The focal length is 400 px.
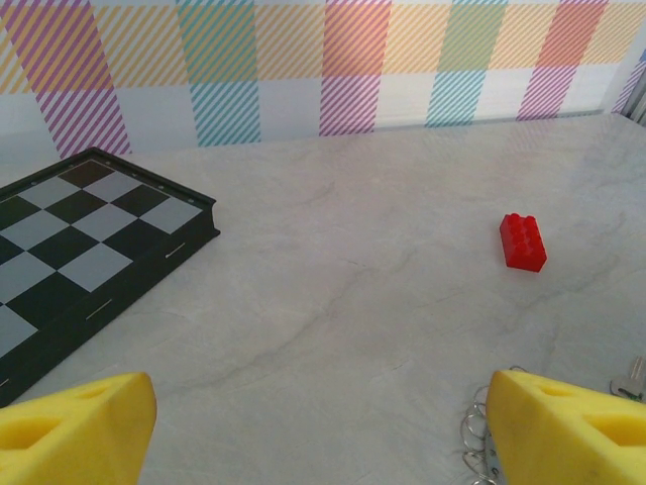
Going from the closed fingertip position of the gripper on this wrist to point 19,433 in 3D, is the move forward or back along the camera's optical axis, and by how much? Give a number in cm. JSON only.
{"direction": "back", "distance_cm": 2.2}

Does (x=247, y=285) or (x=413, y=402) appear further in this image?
(x=247, y=285)

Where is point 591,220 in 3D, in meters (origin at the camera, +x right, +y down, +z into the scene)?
(0.319, -0.027, 0.456)

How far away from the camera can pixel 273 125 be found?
0.561 m

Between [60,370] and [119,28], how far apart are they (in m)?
0.367

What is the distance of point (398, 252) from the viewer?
40.0 centimetres

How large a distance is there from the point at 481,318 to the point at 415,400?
10.4 cm

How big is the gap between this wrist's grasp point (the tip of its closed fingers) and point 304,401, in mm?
201

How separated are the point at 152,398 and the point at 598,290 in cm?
41.6

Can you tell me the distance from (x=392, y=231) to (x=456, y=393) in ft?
0.600

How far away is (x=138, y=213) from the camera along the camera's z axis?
14.18 inches

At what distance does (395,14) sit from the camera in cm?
51.1

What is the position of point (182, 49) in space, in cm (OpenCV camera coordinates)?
(-16.1, -23.2, 46.9)

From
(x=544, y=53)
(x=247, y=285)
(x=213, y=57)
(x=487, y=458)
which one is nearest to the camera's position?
(x=487, y=458)

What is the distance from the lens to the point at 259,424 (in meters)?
0.265

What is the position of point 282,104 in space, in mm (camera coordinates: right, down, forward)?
(-49, -192, 546)

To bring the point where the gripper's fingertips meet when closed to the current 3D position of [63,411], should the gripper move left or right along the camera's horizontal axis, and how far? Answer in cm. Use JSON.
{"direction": "left", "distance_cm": 4.7}

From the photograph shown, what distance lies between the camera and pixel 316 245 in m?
0.402

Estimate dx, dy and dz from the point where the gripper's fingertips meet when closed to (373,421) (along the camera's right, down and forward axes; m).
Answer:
(0.038, 0.087, 0.178)

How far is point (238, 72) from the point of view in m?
0.503

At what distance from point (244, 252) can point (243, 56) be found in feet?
0.867

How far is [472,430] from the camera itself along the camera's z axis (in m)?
0.270

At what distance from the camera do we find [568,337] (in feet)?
1.086

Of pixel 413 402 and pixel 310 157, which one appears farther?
pixel 310 157

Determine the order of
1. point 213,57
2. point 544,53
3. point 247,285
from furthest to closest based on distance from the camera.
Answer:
point 544,53, point 213,57, point 247,285

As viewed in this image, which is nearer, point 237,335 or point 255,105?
point 237,335

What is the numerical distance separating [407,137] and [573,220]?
24.6cm
